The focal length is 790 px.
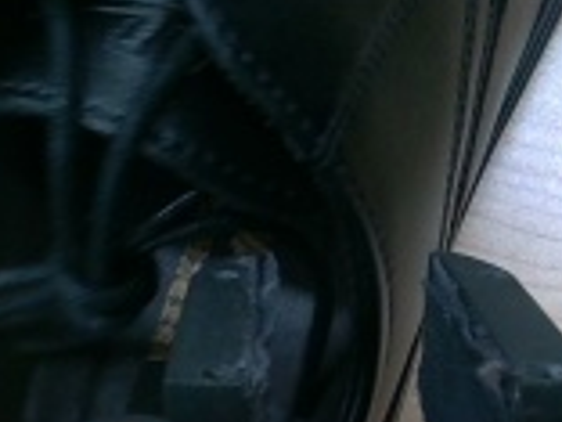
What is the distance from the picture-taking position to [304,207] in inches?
4.11

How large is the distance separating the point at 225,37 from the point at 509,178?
0.341ft

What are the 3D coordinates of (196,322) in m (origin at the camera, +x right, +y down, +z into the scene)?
(-0.009, 0.012, 0.083)

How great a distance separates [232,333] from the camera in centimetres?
8.1

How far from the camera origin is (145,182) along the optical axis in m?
0.107

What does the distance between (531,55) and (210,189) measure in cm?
10.3

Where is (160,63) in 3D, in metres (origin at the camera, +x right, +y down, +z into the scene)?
(-0.015, -0.018, 0.100)

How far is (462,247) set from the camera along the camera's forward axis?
0.182 metres

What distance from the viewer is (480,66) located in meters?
0.158

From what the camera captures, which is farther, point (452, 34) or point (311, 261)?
point (452, 34)

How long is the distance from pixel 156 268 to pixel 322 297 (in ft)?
0.105

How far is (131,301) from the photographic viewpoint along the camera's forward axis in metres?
0.092

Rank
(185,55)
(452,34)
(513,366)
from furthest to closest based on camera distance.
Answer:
(452,34) > (185,55) > (513,366)

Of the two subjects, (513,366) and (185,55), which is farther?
(185,55)

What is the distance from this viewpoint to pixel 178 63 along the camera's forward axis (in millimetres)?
100

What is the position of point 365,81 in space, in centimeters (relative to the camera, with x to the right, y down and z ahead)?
(1.2, -1.9, 11.6)

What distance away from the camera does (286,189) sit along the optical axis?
109mm

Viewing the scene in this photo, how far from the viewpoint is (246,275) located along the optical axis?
0.092 m

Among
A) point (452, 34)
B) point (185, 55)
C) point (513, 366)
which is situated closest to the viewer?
point (513, 366)

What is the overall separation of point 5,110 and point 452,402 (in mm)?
68

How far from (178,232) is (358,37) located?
0.040 meters
